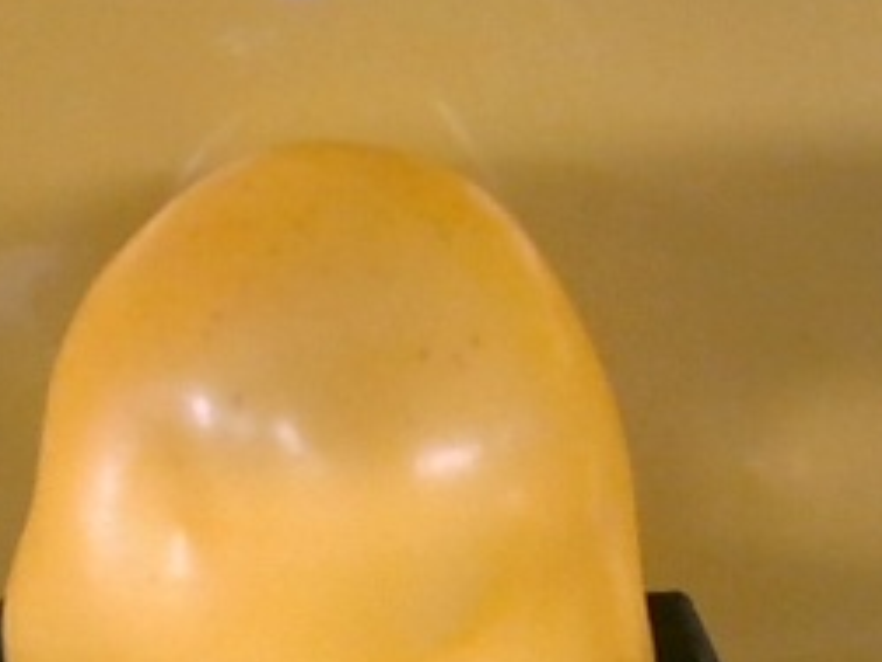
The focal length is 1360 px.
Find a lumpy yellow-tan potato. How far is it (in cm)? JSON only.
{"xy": [327, 621], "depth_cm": 11.6}
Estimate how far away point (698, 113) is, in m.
0.17
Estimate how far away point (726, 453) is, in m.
0.18
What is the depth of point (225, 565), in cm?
11.7
